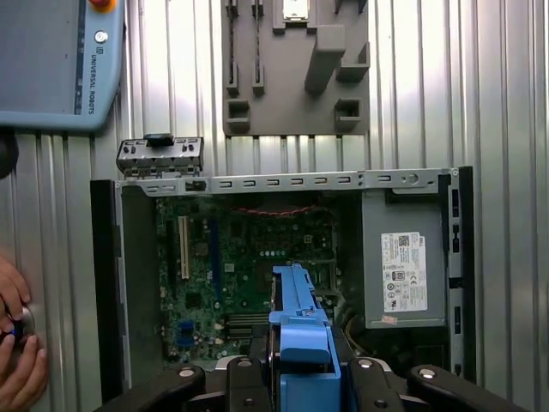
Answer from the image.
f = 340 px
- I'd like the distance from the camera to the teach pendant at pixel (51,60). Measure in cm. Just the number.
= 45.3
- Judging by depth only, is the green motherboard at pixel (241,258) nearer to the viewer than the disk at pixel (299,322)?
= no
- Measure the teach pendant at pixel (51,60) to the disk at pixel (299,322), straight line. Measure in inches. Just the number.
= 20.0
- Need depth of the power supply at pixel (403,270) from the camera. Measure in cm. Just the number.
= 32.9
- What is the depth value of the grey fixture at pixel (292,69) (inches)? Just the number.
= 18.6
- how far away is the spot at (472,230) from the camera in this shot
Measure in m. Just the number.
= 0.315
